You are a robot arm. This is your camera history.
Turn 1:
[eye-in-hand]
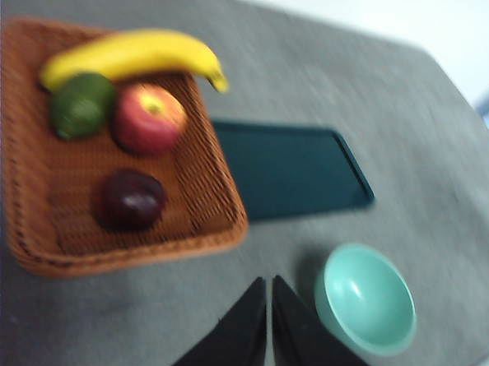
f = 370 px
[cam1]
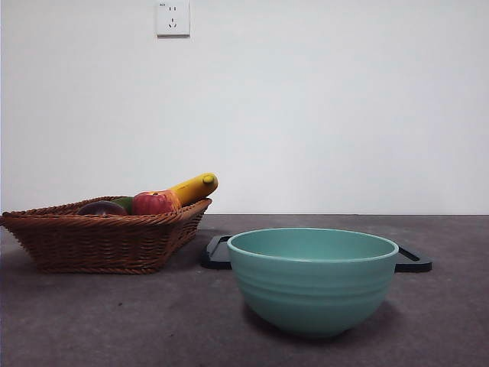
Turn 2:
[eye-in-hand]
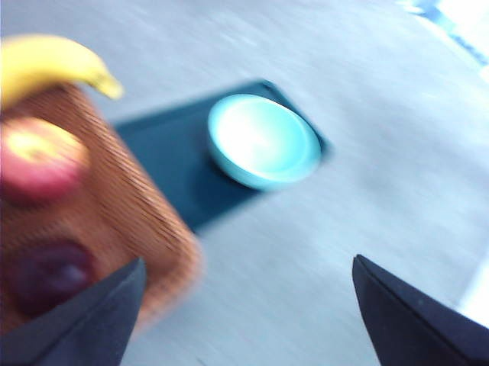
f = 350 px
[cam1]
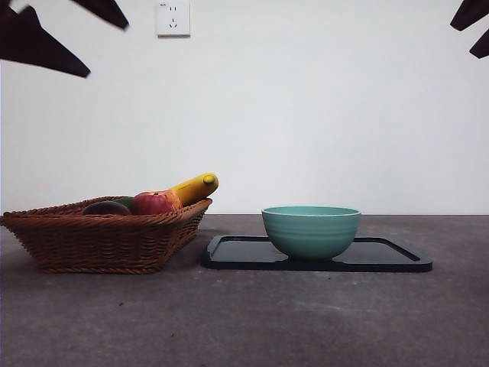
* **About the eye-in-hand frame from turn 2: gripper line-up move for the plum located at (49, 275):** Left: 5 in, then down: 3 in
